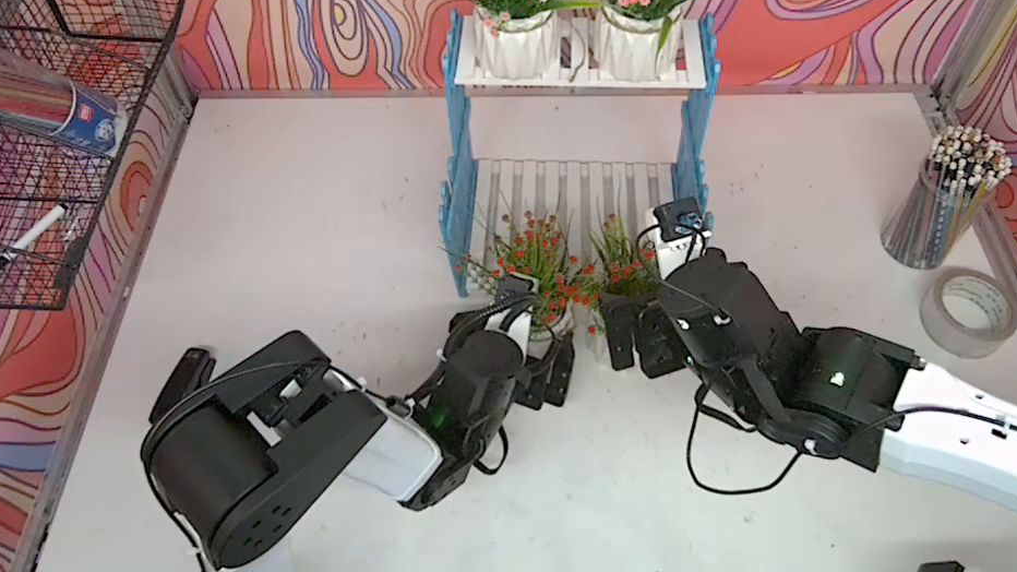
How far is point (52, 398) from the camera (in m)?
0.942
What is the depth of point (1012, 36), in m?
1.114
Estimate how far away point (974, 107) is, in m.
1.214
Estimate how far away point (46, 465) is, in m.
0.915
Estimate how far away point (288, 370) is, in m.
0.528
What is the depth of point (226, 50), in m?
1.199
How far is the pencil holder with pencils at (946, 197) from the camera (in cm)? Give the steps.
Edge pixels: (904, 258), (987, 136)
Real size: about 18.6 cm
Size in the image = sqrt((987 - 904)^2 + (258 - 136)^2) = 148 px
Focal length: about 800 px
Depth = focal length * real size / size in the image = 800 * 18.6 / 148 = 100.5 cm
